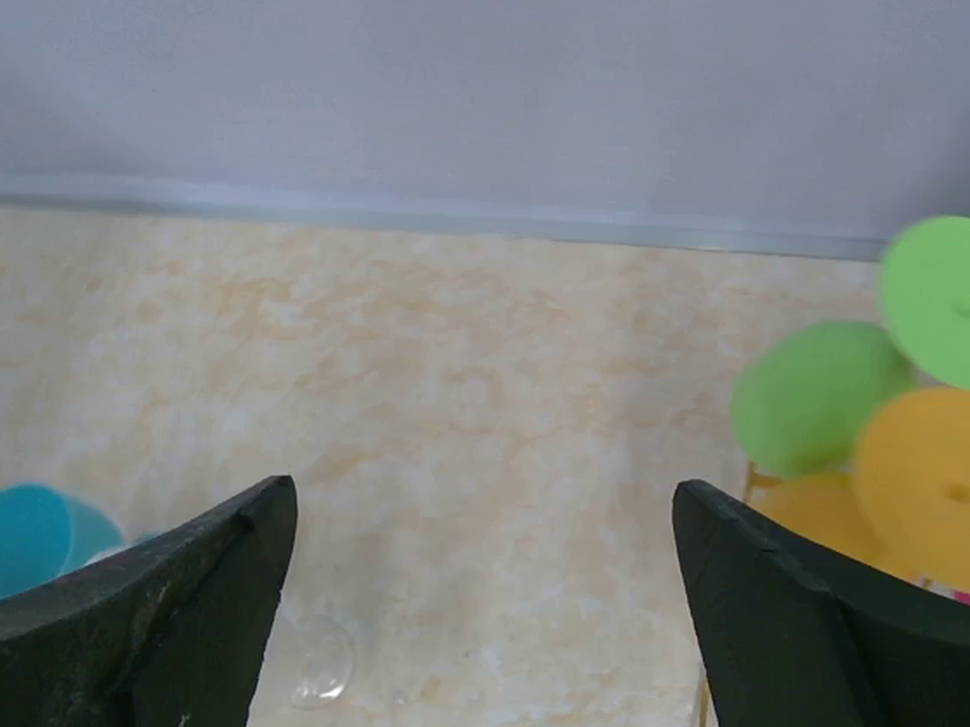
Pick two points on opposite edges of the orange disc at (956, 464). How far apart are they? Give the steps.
Actual size ≈ 7.2 cm
Endpoints: (956, 391), (956, 587)
Size in pixels = 587 − 391 = 196 px
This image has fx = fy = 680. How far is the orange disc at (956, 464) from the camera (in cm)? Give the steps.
Depth = focal length × actual size ÷ size in pixels = 680 × 7.2 ÷ 196 = 25.0 cm
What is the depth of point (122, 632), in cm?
7.8
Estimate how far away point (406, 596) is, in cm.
56.5
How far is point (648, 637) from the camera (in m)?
0.54
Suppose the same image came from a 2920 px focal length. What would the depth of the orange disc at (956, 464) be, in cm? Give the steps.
Depth = focal length × actual size ÷ size in pixels = 2920 × 7.2 ÷ 196 = 107.3 cm
